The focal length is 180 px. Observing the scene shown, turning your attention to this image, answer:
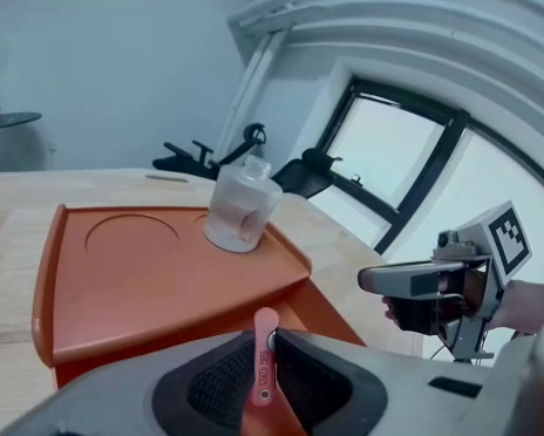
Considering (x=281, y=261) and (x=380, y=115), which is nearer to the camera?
(x=281, y=261)

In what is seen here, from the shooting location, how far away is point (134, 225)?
139mm

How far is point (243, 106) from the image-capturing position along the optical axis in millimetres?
1552

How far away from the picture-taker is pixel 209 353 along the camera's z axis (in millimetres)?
63

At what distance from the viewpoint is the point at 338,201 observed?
4.830ft

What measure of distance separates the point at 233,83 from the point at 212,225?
7.199ft

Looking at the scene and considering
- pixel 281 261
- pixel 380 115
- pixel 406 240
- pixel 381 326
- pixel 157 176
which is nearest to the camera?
pixel 281 261

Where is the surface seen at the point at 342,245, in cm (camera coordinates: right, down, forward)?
(24.0, 8.9, 57.7)

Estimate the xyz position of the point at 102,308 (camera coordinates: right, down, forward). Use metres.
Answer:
(-0.097, 0.049, 0.067)

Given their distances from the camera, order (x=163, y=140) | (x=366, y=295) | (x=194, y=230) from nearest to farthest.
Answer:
(x=194, y=230) < (x=366, y=295) < (x=163, y=140)

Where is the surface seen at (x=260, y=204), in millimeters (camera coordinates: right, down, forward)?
(-9, -12, 153)

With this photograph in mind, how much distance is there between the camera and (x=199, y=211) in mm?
211

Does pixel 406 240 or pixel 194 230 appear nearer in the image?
pixel 194 230

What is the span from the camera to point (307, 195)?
108.4 centimetres

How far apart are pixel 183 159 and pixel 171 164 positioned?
13.1 centimetres

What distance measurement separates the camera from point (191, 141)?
5.932ft

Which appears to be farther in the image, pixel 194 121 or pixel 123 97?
pixel 194 121

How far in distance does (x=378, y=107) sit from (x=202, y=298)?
1.770 meters

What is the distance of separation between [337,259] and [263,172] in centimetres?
37.3

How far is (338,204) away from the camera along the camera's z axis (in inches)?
57.87

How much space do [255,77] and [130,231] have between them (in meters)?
1.864

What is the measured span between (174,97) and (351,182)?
1.811m

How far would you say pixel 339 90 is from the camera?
4.370ft
